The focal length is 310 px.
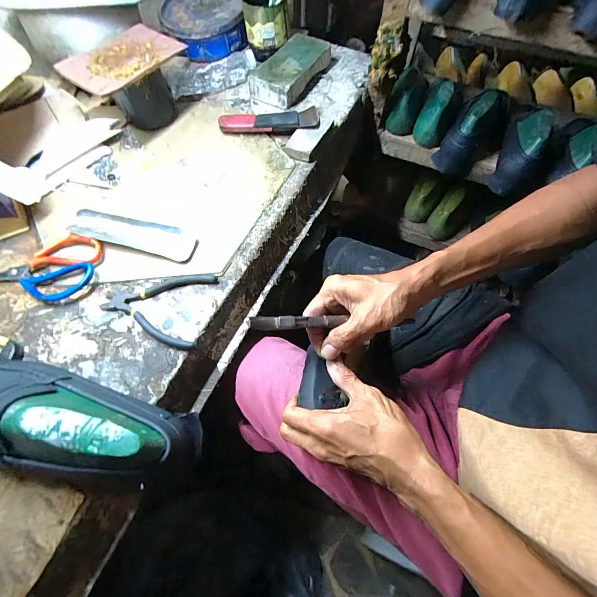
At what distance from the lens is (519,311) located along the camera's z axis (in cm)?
41.0

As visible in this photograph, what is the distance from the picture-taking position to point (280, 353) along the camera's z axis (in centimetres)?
46.2

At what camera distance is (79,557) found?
0.321m

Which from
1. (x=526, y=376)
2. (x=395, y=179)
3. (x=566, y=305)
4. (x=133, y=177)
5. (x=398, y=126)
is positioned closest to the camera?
(x=566, y=305)

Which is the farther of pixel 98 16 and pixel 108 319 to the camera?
pixel 98 16

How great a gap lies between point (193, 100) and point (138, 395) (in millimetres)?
576

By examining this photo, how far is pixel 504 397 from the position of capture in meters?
0.335

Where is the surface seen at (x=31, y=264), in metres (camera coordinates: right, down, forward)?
(-0.380, -0.049, 0.437)

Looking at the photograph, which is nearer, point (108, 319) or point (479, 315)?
point (108, 319)

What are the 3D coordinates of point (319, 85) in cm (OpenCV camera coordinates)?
(4.4, -43.3, 62.4)

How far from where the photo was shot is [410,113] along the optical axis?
0.673m

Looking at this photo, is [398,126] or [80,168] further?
[398,126]

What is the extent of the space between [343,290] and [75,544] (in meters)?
0.382

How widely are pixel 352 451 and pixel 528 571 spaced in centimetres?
14.4

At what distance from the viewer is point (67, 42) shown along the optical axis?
54.3 cm

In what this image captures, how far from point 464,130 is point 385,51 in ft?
0.693

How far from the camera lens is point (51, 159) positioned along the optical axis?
0.525 m

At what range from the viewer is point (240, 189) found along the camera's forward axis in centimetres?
50.6

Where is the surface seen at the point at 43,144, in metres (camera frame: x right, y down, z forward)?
(-0.443, -0.267, 0.534)

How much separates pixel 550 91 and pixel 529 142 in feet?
1.791

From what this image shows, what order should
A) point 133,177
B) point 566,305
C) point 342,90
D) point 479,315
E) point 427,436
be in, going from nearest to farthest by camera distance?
point 566,305
point 427,436
point 479,315
point 133,177
point 342,90

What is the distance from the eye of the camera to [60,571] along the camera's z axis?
1.015 ft

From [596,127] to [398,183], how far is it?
0.434 metres
